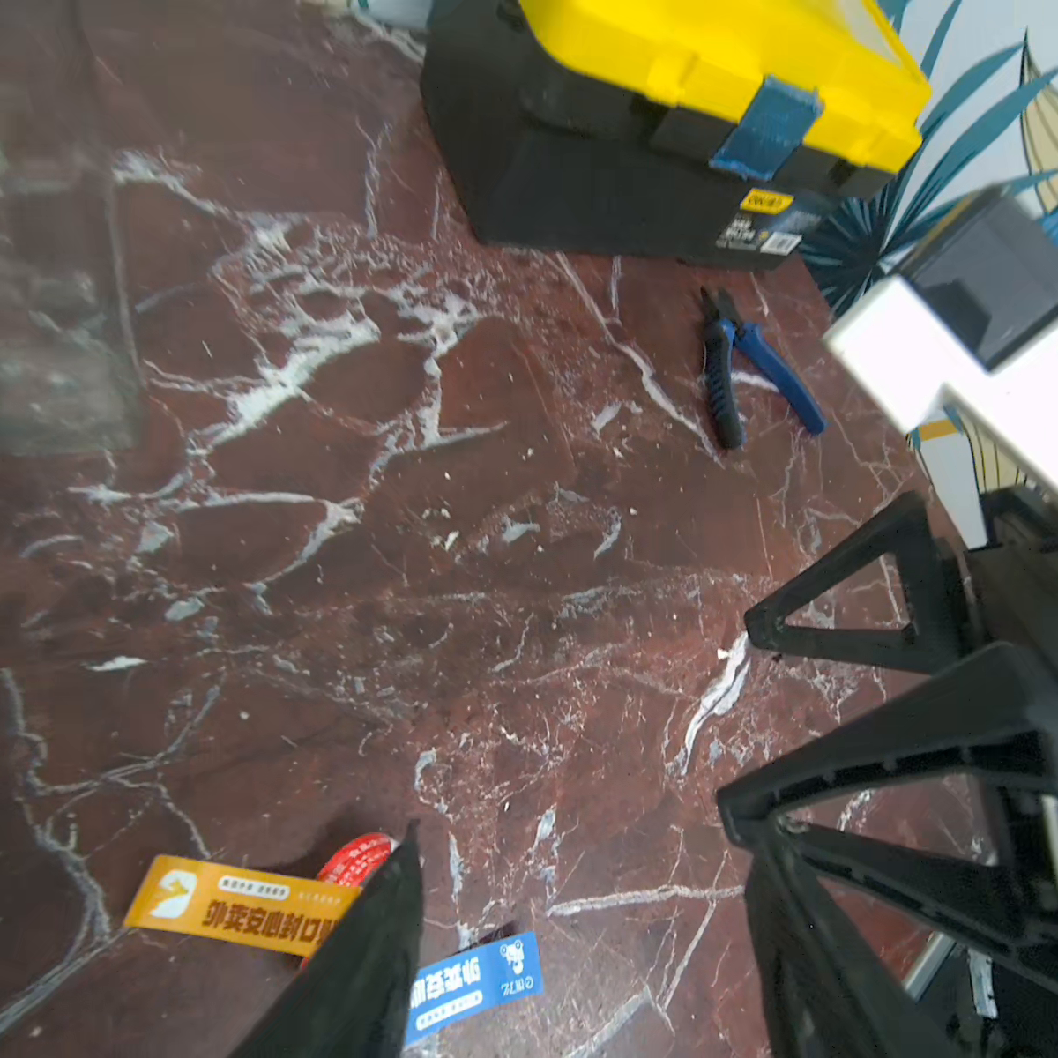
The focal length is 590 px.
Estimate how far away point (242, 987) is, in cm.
20.7
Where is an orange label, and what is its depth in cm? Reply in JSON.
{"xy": [258, 909], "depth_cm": 21.2}
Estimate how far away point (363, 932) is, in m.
0.07
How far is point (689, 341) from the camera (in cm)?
48.8
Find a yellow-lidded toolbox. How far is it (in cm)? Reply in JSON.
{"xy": [634, 126], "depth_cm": 35.0}
